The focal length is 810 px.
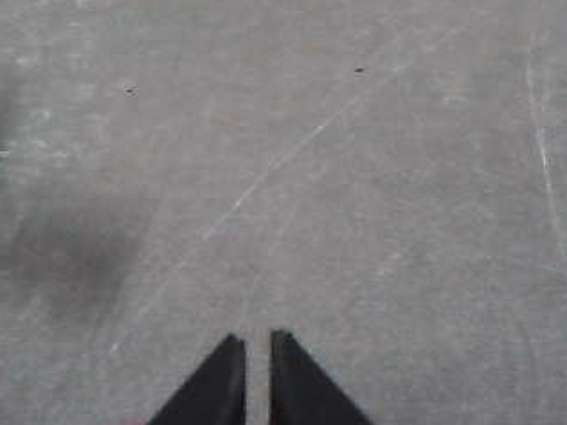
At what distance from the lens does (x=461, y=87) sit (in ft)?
1.437

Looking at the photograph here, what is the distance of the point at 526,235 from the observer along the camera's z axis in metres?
0.340

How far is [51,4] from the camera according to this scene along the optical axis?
0.510 meters

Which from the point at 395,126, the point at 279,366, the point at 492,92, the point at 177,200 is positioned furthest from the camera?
the point at 492,92

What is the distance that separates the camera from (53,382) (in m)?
0.268

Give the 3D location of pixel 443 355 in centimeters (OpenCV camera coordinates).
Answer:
(5.5, 4.9, 28.6)

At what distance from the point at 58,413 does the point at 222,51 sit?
0.860 ft

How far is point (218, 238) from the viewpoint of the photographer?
12.97 inches

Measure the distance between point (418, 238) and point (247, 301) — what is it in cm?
7.9

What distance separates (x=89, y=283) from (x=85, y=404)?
2.23 inches

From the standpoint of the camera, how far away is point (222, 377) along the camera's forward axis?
0.106 metres

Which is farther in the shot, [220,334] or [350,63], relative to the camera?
[350,63]

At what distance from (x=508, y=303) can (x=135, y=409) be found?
0.141 metres

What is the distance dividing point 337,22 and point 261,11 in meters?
0.050

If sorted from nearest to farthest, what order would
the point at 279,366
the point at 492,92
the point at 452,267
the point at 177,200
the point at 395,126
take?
the point at 279,366 < the point at 452,267 < the point at 177,200 < the point at 395,126 < the point at 492,92

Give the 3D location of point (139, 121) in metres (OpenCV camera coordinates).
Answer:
(-0.072, -0.045, 0.399)

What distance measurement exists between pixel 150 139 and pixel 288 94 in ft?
0.270

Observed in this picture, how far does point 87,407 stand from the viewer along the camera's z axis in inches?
10.25

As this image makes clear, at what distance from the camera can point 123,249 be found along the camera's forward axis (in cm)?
32.2

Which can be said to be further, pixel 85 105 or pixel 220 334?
pixel 85 105

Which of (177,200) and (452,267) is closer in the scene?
(452,267)

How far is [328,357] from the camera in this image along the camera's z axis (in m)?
0.282

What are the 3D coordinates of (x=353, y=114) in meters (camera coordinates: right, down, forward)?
(0.036, -0.050, 0.413)
